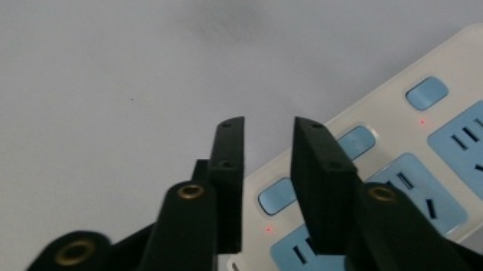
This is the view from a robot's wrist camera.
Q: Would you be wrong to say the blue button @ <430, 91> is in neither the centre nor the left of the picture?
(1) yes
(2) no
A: 2
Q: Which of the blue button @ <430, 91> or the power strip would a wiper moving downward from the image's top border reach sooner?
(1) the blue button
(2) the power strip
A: 1
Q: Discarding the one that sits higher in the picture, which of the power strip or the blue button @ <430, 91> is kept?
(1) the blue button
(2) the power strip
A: 2
